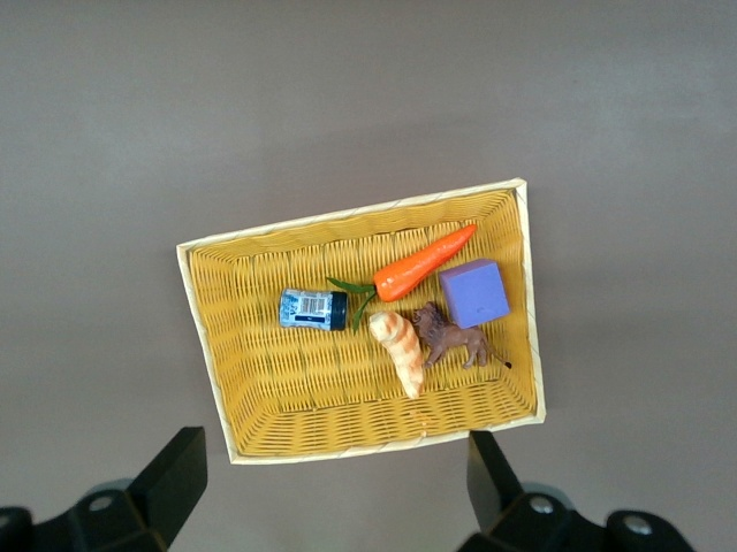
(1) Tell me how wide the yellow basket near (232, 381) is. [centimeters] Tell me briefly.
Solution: Probably around 38.2 cm.
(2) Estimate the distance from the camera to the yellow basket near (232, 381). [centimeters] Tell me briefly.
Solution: 55.0 cm.
